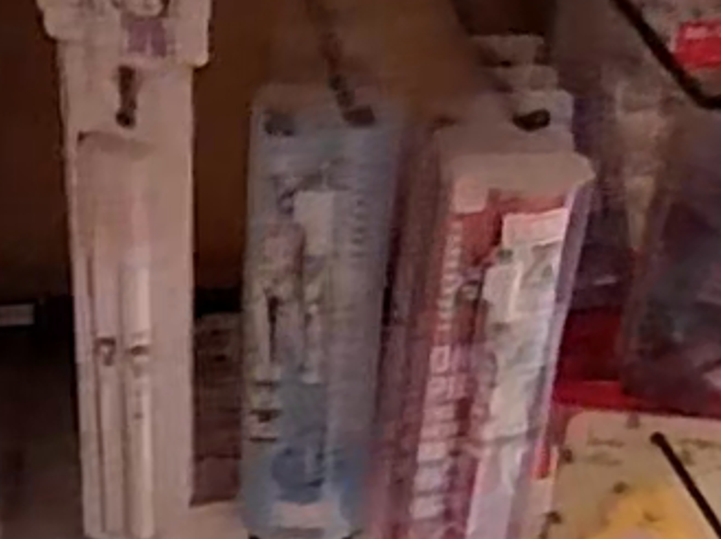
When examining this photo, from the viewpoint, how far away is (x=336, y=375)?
1.493ft

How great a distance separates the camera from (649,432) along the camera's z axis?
1.852ft

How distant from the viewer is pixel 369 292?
435 millimetres

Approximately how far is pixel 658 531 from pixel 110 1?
0.366m

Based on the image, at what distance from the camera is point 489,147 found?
1.247 feet

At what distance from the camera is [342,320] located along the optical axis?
0.439 m

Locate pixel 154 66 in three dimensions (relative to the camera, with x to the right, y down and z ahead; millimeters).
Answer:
(-59, -58, 357)

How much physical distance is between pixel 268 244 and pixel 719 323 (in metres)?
0.227

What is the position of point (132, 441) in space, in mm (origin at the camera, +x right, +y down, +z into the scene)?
(-76, 57, 419)

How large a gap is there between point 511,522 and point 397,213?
128 millimetres

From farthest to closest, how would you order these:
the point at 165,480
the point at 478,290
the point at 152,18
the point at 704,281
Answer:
1. the point at 704,281
2. the point at 165,480
3. the point at 478,290
4. the point at 152,18

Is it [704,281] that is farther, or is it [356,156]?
[704,281]

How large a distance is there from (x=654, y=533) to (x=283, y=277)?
25.2 cm

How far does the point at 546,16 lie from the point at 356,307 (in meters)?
0.216

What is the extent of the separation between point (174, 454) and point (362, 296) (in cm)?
8.4

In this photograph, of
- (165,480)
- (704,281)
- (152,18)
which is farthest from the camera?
(704,281)

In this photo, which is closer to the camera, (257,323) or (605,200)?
(257,323)

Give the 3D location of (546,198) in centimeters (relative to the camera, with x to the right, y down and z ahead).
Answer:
(5.8, -2.2, 38.2)

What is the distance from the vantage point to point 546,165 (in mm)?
380

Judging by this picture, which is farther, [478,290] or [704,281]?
[704,281]

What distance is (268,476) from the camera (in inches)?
18.98

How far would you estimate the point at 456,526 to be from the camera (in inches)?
17.71

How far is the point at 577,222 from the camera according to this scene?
0.390 metres
